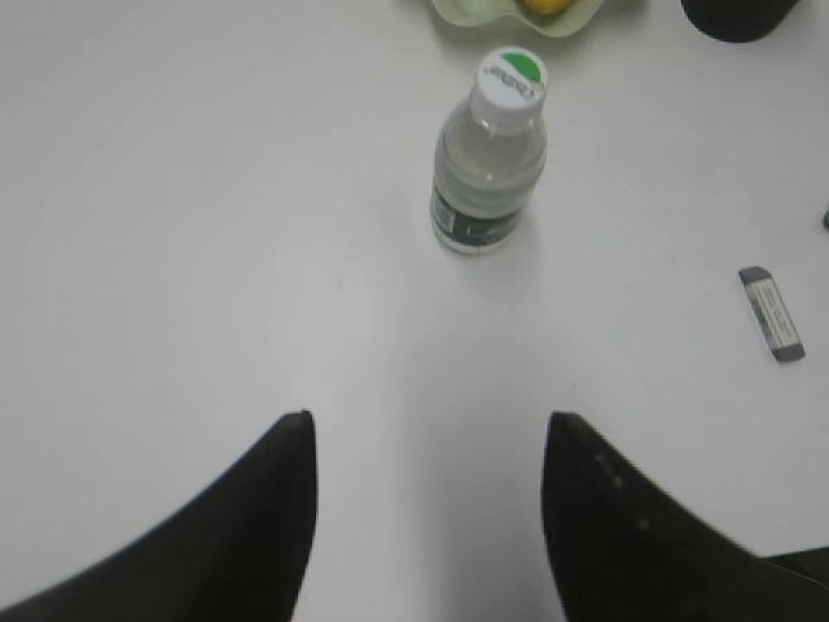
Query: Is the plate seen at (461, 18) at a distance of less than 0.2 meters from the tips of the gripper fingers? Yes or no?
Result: No.
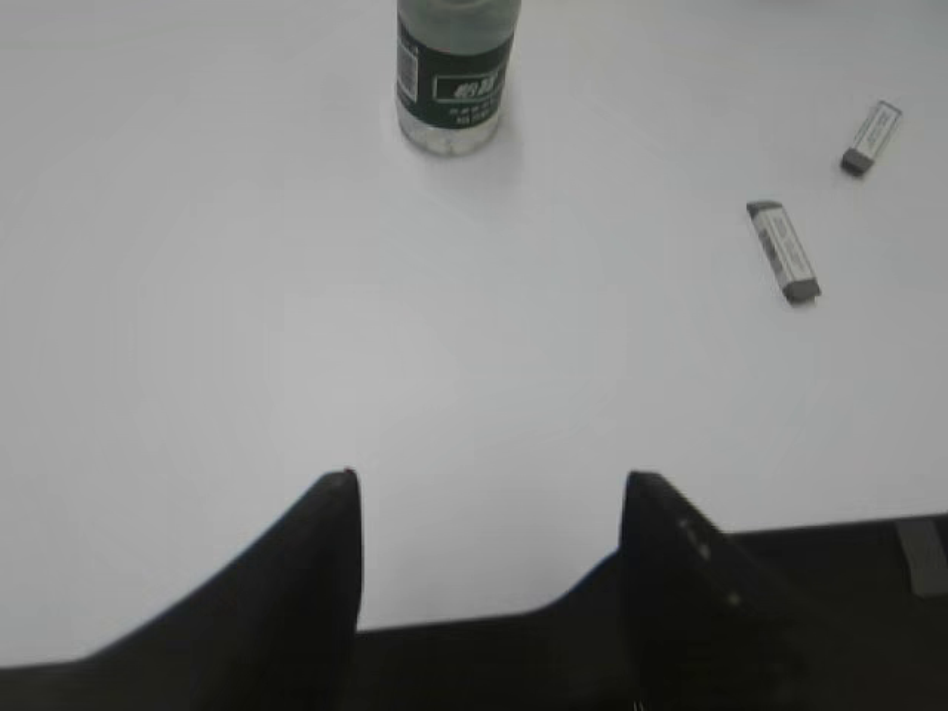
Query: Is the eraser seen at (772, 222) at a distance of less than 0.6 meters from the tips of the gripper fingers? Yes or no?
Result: Yes.
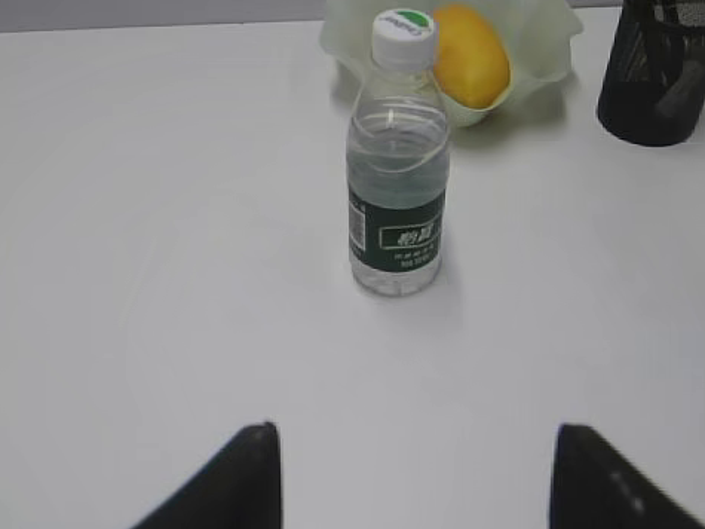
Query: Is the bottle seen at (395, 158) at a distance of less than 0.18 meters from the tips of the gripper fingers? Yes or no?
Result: No.
